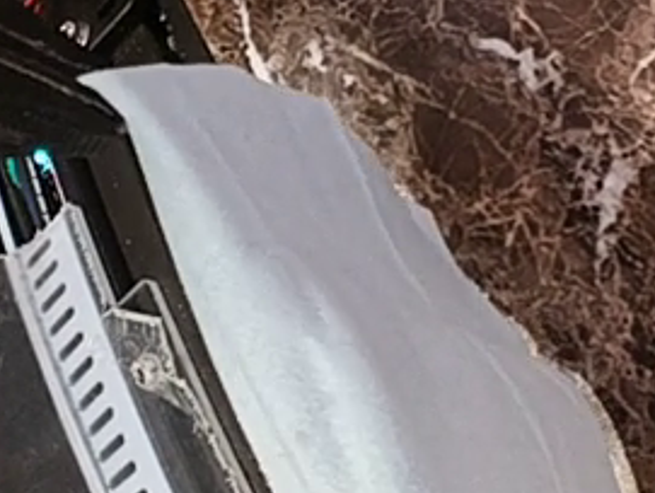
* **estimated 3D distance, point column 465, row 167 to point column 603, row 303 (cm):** 5.5
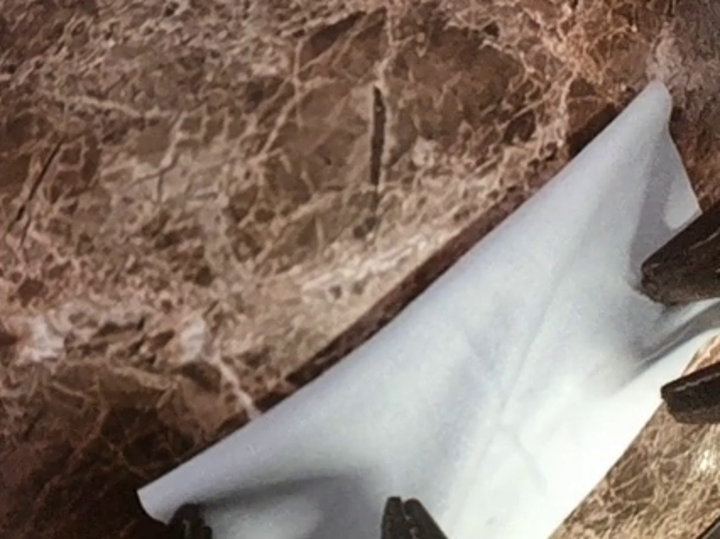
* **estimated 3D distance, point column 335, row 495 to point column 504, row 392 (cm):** 3.8
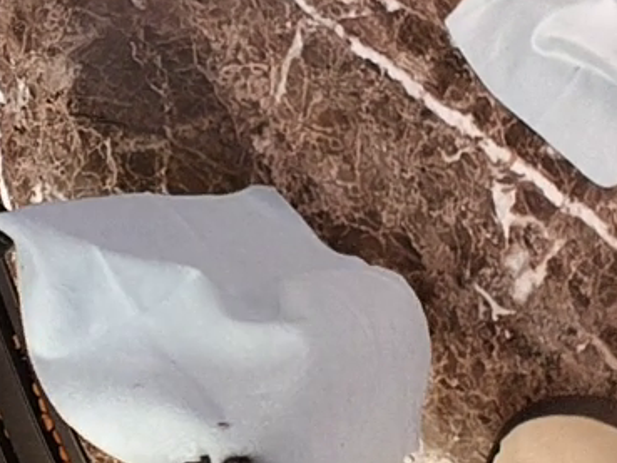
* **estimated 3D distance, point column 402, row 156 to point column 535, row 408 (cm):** 10.7
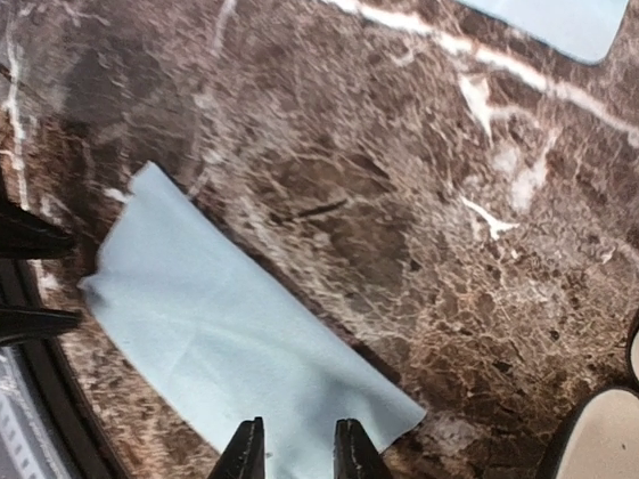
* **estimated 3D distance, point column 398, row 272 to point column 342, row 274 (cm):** 1.7
